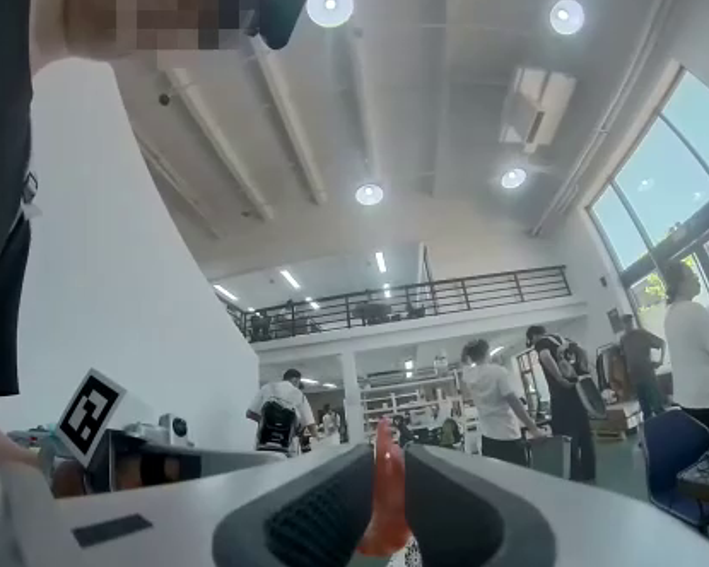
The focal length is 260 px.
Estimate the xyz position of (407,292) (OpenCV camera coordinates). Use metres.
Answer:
(1.210, 0.202, 5.814)

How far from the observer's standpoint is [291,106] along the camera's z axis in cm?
456.9

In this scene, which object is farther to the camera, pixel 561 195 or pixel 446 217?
pixel 446 217

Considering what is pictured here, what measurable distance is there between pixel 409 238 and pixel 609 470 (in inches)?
220.22

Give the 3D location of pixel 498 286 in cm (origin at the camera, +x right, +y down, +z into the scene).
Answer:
(325.6, -1.0, 532.0)

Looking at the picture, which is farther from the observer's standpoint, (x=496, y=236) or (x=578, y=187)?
(x=496, y=236)

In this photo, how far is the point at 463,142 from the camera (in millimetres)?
4763

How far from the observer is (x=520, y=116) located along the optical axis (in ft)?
11.210

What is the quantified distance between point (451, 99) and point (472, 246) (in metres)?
3.241

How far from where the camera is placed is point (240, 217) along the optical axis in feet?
21.928

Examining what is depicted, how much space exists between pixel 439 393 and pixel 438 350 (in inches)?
40.80

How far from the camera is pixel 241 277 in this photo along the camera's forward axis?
22.774 ft

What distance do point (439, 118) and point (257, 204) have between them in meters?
4.422

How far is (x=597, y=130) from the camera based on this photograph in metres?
2.937

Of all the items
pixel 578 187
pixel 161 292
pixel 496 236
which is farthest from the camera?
pixel 496 236

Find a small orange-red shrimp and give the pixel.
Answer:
(383,504)

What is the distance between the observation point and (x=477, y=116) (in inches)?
166.85

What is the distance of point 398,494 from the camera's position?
8.3cm
